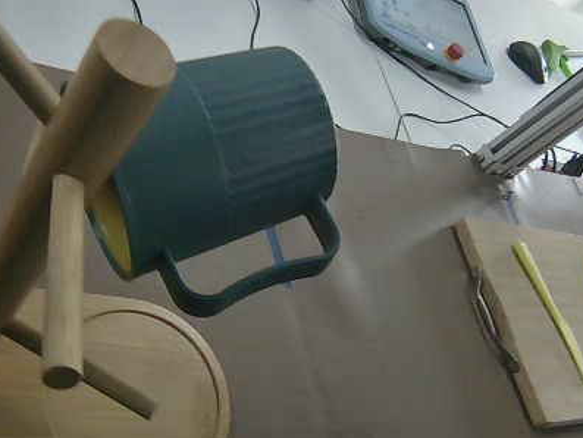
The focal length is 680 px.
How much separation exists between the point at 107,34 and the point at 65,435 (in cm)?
29.6

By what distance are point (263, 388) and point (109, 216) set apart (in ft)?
0.980

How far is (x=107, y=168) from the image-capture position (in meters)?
0.223

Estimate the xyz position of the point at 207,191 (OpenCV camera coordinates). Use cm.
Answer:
(-3.1, -1.0, 25.5)

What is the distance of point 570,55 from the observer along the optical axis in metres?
1.599

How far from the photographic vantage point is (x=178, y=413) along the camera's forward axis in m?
0.460

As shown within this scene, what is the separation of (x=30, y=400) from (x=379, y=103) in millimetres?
741

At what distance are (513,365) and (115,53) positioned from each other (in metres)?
0.611

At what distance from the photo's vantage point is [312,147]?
0.277 metres

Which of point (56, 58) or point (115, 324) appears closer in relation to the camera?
point (115, 324)

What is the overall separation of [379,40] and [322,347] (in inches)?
27.08

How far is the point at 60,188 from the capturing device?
0.216 m

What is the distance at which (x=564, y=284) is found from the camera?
0.828 meters

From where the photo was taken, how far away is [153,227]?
0.248 m

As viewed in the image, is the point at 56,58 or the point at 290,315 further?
the point at 56,58

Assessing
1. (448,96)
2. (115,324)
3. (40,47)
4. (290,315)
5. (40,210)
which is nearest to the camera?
(40,210)

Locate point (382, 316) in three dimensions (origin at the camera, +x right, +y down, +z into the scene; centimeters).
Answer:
(8.5, 9.1, 63.7)

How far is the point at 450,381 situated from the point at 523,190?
15.06 inches

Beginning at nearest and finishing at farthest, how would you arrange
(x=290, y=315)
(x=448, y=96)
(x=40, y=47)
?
(x=290, y=315) → (x=40, y=47) → (x=448, y=96)

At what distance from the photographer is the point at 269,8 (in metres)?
0.995

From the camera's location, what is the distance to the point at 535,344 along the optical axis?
0.725 metres

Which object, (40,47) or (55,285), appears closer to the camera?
(55,285)

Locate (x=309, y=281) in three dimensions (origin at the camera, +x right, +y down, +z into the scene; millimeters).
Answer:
(16, 55, 605)
